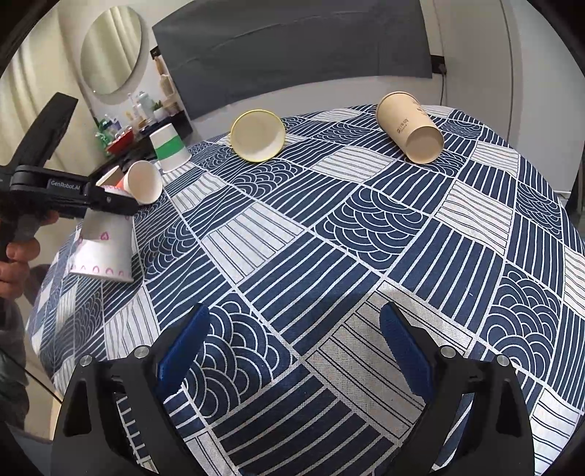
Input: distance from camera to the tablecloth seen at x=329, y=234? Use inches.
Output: 6.9 inches.
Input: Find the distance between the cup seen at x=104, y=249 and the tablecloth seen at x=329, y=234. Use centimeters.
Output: 20.2 centimeters.
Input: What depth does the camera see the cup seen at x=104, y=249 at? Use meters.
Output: 0.154 meters.
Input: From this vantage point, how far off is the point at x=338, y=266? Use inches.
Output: 6.0 inches.
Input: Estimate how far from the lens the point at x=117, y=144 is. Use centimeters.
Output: 77.0 centimeters.
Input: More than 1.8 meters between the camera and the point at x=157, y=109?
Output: Nope.
